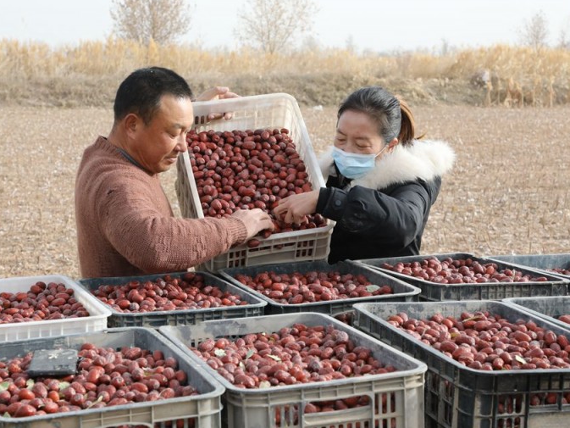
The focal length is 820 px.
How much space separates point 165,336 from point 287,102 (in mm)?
1893

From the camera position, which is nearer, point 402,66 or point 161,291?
point 161,291

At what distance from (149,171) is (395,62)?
2706 cm

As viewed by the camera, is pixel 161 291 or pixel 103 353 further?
pixel 161 291

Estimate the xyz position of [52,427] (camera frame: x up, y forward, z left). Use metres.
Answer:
(-0.56, 2.15, 0.61)

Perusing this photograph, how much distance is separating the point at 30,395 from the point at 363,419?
3.19 ft

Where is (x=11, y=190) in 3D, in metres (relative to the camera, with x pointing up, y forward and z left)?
(0.35, 12.01, 3.99)

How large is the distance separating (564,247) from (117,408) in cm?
786

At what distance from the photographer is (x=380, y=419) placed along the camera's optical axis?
96.9 inches

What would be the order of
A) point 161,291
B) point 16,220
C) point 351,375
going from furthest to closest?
point 16,220
point 161,291
point 351,375

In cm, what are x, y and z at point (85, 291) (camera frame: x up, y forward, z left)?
(-33, 348, 84)

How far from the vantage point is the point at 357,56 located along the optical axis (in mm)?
29852

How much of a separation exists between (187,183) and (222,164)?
0.20m

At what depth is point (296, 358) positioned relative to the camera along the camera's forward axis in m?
2.79

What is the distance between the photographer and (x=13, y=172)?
1339 centimetres

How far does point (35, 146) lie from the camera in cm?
1603

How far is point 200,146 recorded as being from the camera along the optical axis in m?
4.18

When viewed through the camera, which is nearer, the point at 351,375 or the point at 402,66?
the point at 351,375

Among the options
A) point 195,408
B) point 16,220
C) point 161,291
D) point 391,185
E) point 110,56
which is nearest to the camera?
point 195,408

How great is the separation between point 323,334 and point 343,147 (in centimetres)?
144

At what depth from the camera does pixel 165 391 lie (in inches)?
95.8

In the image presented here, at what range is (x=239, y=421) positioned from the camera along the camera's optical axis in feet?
7.82

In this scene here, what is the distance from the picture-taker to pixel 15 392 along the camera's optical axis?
2.42m
